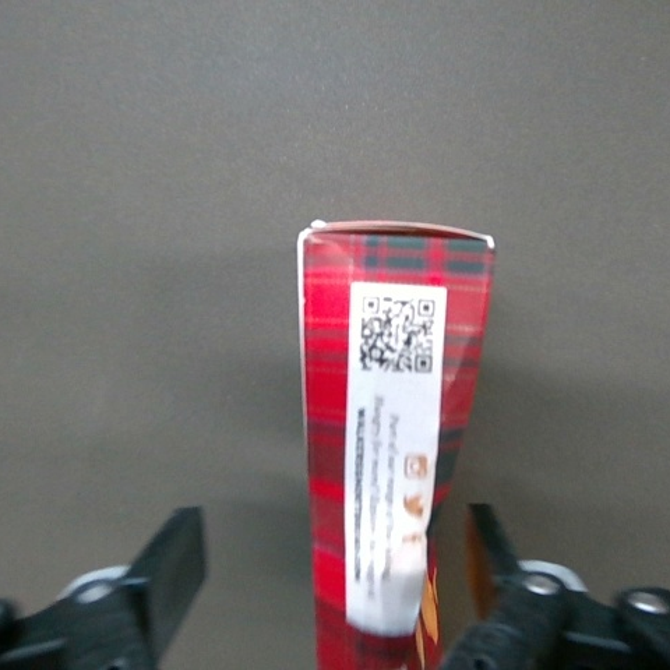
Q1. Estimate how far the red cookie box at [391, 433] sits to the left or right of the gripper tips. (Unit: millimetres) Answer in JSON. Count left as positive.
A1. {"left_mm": -16}

